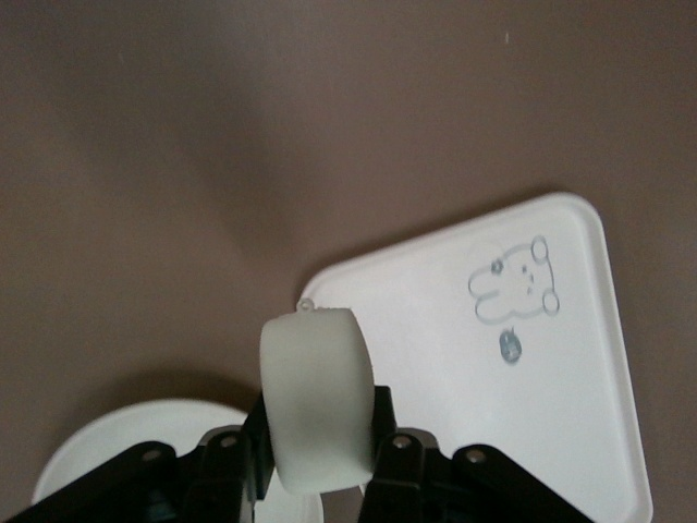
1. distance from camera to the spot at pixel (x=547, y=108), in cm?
28.2 centimetres or so.
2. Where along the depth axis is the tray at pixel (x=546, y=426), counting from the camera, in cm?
It's 32.7 centimetres away.
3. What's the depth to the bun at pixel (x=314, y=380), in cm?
I'd estimate 13.4 centimetres.
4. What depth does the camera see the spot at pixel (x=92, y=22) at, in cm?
The spot at pixel (x=92, y=22) sits about 24.8 centimetres away.
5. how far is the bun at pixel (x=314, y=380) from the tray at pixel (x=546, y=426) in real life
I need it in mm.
Best guess: 268 millimetres.
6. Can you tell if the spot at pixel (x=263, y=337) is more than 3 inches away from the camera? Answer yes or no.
yes
